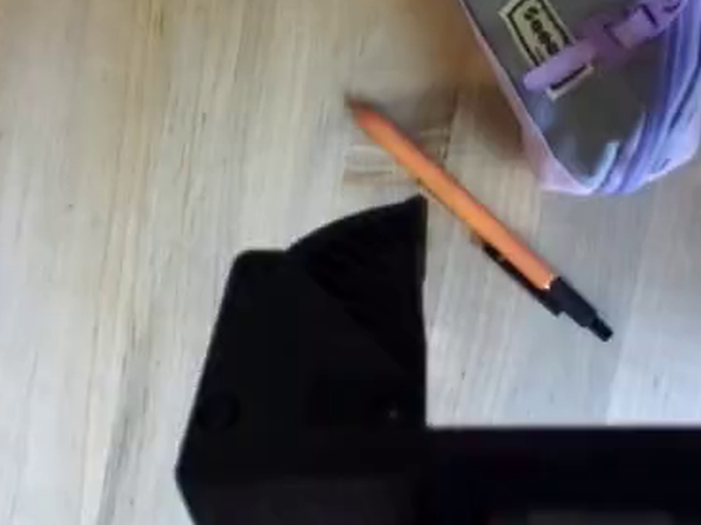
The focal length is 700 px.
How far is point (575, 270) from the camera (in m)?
0.308
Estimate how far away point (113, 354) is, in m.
0.342
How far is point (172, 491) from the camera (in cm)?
34.0
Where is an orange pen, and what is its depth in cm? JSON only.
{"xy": [474, 220], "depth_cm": 30.5}
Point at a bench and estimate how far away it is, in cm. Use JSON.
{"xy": [52, 182], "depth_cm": 34.3}
